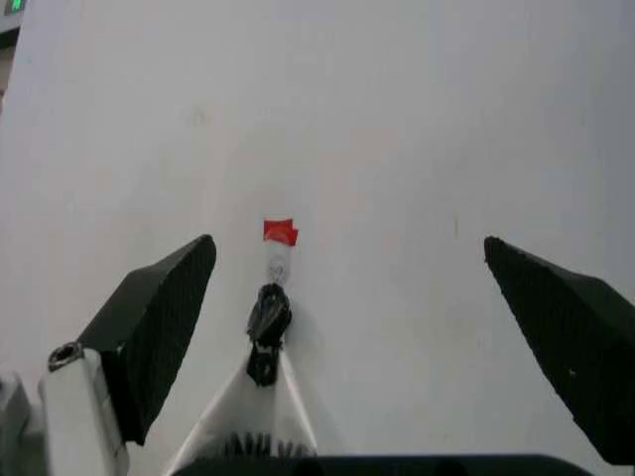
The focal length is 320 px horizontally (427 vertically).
What depth does the camera see the surface at (630, 73) at, in m?
0.409

How far away from the viewer does the surface at (37, 152) sit, in m?
0.732

What distance separates the surface at (273, 143) from the camera, in m?
0.549

